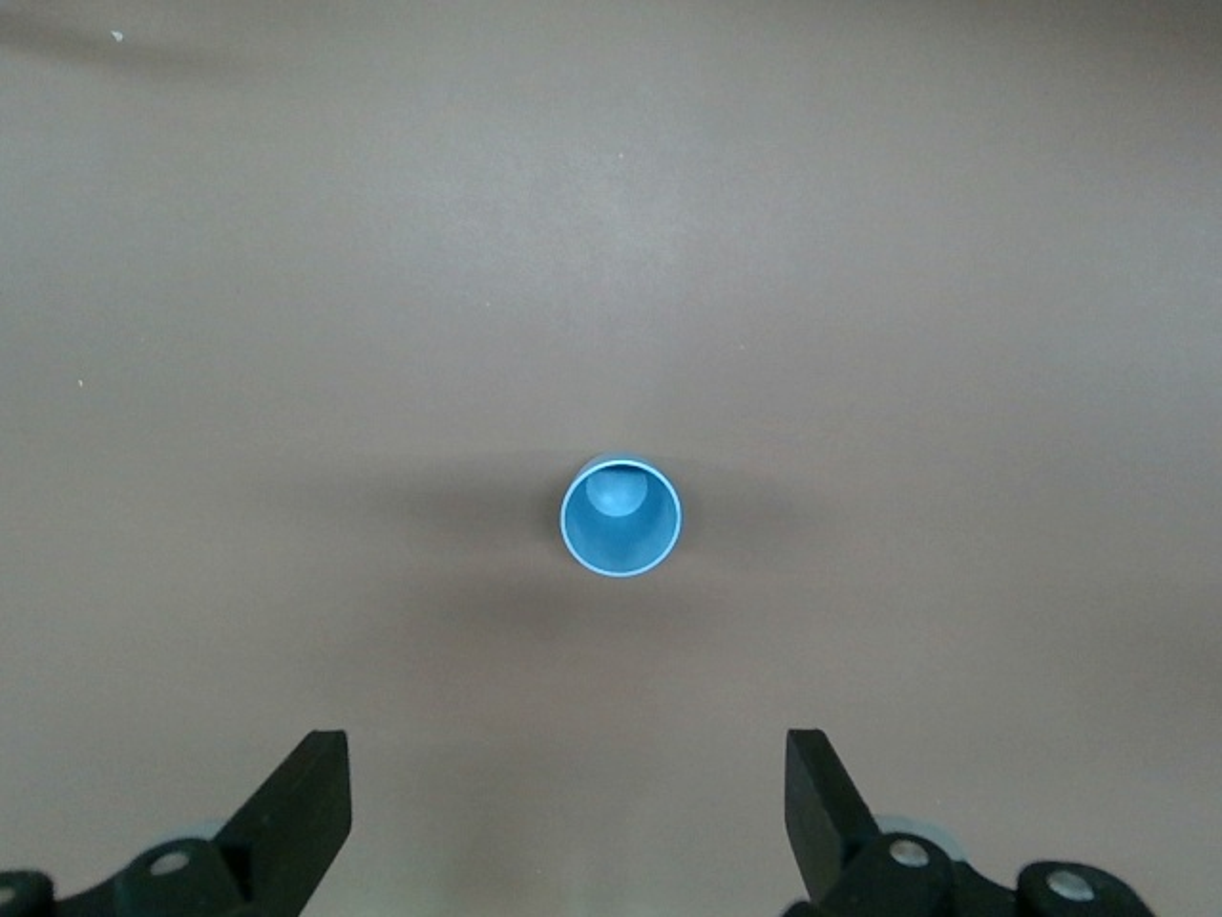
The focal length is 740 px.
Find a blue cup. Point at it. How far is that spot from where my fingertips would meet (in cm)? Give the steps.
Where the fingertips would meet: at (570, 746), depth ≈ 16.4 cm
Blue cup: at (621, 511), depth ≈ 58.0 cm
Ahead = object depth − fingertip depth = 58.0 − 16.4 = 41.6 cm
Right of the fingertips ≈ 1.4 cm
Down from the fingertips ≈ -2.8 cm
Distance = √(ahead² + right² + down²) = √(41.6² + 1.4² + (-2.8)²) = 41.7 cm
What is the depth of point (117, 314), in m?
0.538
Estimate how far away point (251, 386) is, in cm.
55.4
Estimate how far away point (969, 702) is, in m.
0.639
